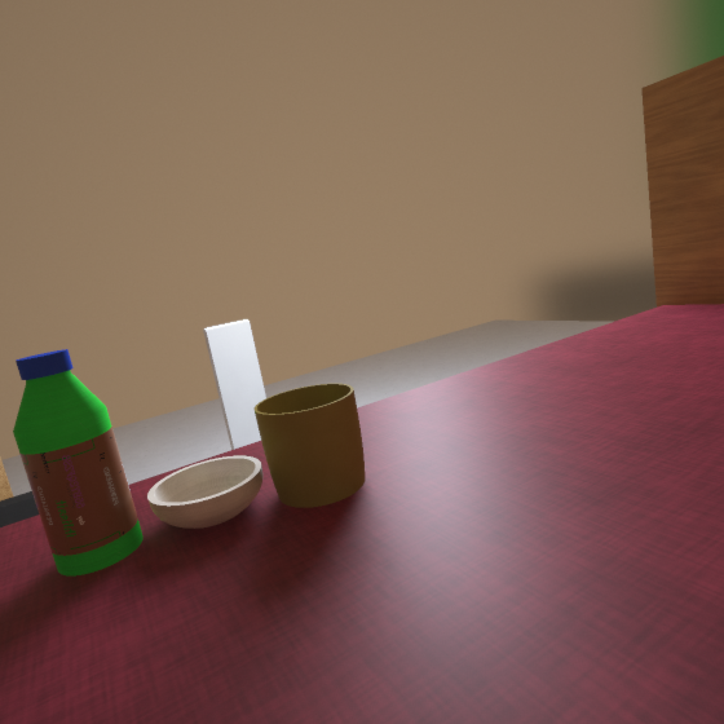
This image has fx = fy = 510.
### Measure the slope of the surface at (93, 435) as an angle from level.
roughly 89 deg

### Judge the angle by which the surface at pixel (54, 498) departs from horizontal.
roughly 90 deg

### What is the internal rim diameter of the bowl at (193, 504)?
roughly 75 mm

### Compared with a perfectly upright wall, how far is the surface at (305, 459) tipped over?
roughly 2 deg

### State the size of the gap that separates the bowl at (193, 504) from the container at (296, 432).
roughly 5 mm

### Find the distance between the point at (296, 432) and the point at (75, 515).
roughly 149 mm

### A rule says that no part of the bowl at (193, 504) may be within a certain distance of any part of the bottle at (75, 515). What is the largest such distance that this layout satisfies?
roughly 10 mm

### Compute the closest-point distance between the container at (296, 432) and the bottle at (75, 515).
roughly 97 mm

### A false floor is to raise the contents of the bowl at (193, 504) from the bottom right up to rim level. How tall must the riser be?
roughly 25 mm

